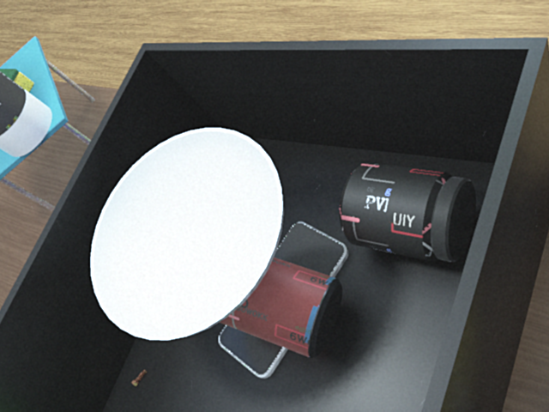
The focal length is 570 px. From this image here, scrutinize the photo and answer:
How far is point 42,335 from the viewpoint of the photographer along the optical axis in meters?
0.555

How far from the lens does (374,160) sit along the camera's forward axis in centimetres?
60.9

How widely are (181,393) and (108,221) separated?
19.6cm

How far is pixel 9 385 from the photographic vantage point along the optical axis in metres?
0.534

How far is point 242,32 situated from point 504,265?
1.688 m

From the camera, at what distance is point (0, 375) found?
20.68 inches

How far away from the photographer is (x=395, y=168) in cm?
51.1

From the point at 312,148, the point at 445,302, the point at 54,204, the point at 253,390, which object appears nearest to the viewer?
the point at 445,302

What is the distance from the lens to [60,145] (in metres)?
0.907

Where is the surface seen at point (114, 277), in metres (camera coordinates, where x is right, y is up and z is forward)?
(-0.147, -0.066, 0.526)

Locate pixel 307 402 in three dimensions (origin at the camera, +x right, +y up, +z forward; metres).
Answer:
(0.030, -0.179, 0.525)

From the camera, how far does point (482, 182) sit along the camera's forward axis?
0.539 meters

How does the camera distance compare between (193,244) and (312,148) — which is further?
(312,148)

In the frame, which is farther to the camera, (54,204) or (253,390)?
(54,204)

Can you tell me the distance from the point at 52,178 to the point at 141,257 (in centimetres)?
40.3

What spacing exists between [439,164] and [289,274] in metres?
0.193

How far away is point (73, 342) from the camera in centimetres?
58.5
